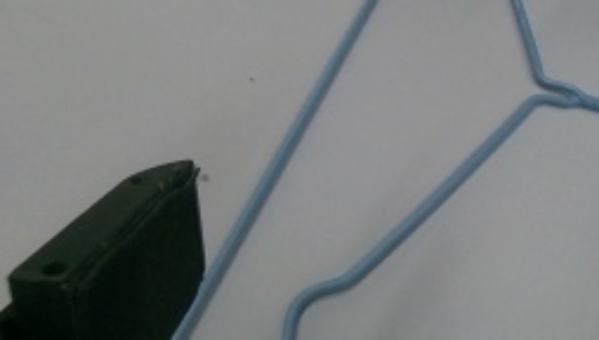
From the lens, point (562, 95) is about 227 mm away.
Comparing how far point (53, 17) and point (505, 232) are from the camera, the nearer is point (505, 232).
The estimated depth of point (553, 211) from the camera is 197 mm.
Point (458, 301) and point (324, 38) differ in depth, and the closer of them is point (458, 301).
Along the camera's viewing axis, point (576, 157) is 209 mm out.
